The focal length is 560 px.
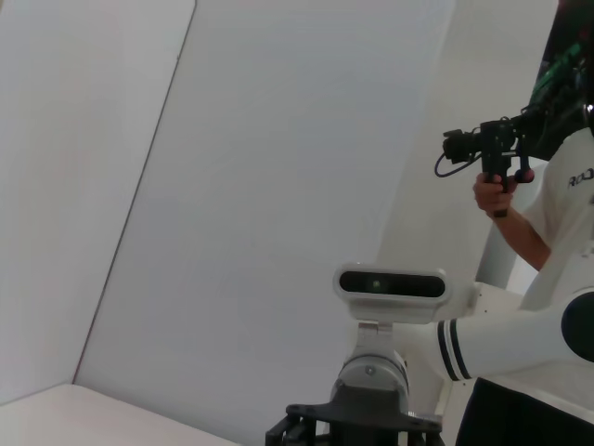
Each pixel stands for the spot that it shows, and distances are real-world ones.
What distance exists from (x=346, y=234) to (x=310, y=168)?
116mm

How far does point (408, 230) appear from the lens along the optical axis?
1.909 metres

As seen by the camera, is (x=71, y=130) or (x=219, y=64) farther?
(x=219, y=64)

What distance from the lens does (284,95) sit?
34.70 inches

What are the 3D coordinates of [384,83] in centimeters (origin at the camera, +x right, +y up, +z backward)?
(14.4, 21.9, -87.2)

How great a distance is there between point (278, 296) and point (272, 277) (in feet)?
0.102

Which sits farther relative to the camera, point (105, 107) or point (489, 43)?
point (489, 43)

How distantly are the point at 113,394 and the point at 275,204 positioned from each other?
37.8 cm

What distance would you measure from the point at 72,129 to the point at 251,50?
0.331m

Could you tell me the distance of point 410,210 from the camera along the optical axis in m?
1.918

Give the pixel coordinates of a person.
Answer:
(547, 215)

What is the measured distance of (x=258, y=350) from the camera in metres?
0.854

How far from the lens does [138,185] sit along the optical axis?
89.5cm

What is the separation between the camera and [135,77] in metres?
0.785

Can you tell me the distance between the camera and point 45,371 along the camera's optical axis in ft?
2.578

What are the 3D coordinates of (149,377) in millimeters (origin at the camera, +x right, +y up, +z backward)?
(-215, -232, -868)

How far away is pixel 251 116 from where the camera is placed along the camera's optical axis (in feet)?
2.899

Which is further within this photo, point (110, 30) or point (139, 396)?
point (139, 396)
